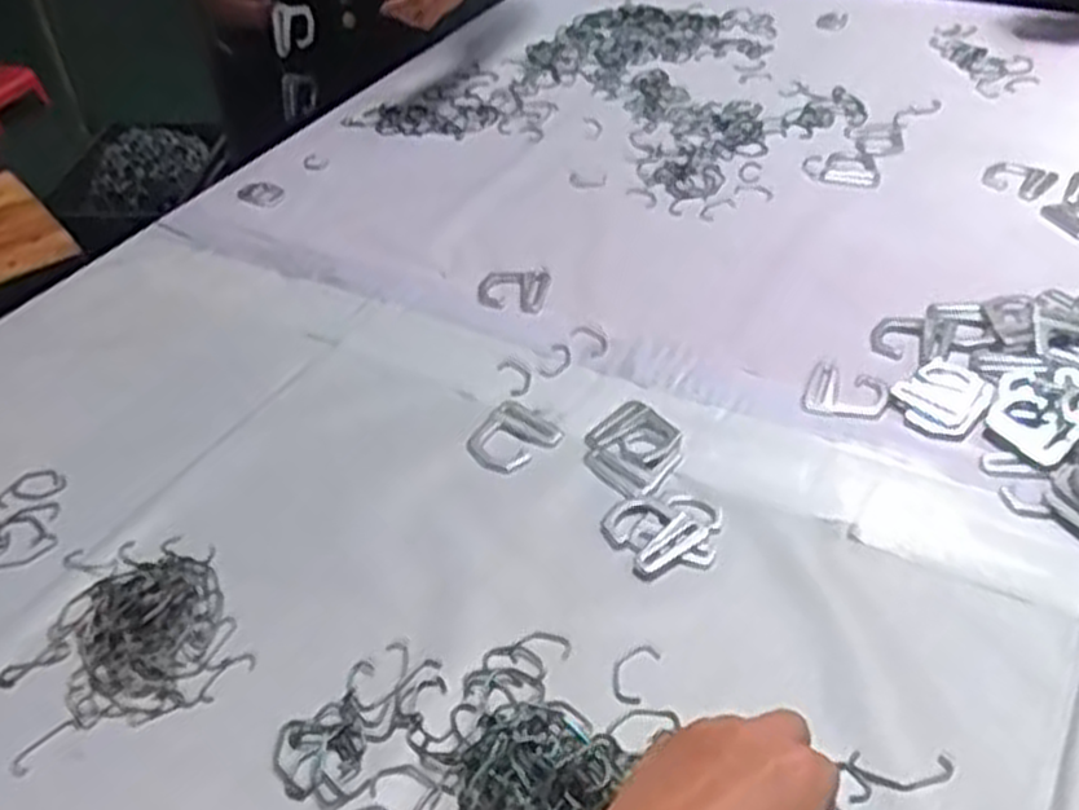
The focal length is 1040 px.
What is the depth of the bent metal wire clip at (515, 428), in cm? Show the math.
Opposite edges: (482, 467), (538, 412)
Real size ≈ 5.0 cm
Apparent size = √((538 − 482)² + (467 − 412)²) = 78 px
Distance = focal length × real size ÷ apparent size = 1040 × 5.0 ÷ 78 = 66.7 cm
